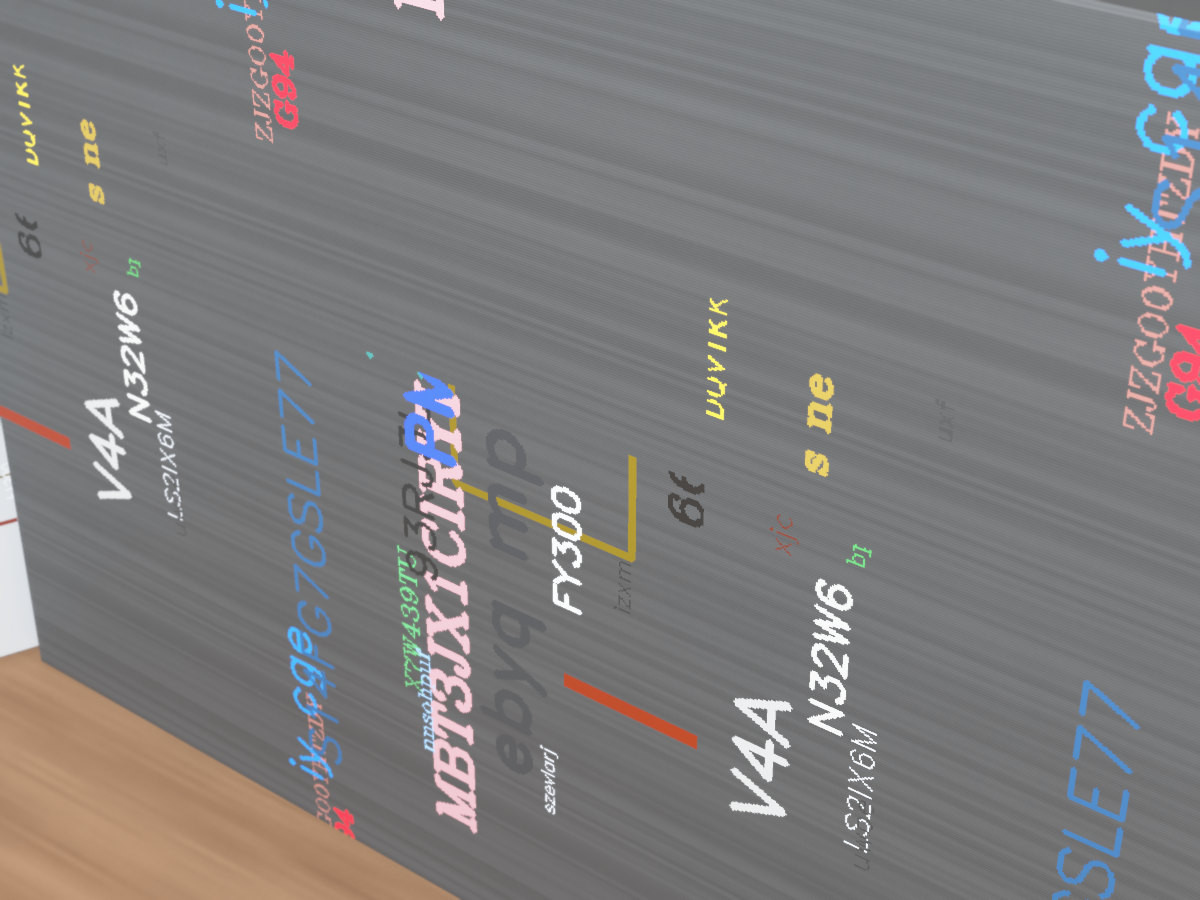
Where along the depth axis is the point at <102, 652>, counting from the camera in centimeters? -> Approximately 42.9 centimeters
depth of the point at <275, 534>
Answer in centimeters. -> Approximately 37.3 centimeters
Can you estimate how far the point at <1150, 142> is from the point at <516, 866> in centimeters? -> Approximately 18.8 centimeters
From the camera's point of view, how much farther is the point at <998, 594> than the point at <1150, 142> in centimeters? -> Approximately 4.0 centimeters
